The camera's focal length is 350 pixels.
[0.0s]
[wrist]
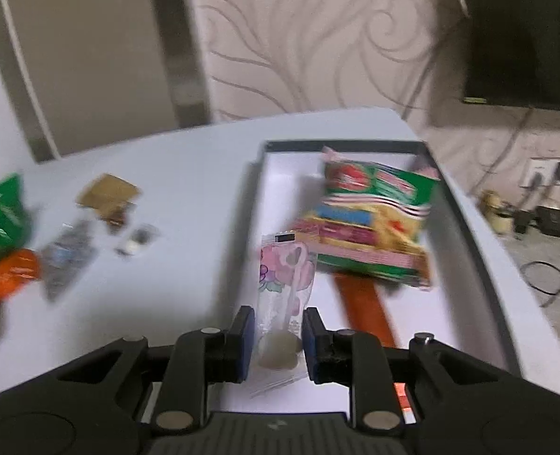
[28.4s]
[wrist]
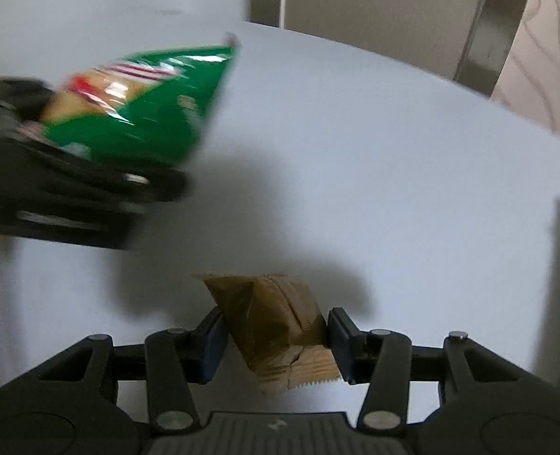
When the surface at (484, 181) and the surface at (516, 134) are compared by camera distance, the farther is the surface at (516, 134).
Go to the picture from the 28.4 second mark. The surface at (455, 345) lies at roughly 8.5 cm from the camera.
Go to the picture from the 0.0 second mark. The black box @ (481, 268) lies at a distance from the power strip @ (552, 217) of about 82.8 cm.
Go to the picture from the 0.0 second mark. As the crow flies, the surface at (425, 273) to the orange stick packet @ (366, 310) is 4.6 cm.
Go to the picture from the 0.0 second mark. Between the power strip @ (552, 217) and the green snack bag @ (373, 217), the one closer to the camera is the green snack bag.
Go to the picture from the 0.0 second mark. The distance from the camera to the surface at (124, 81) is 51.6 cm.
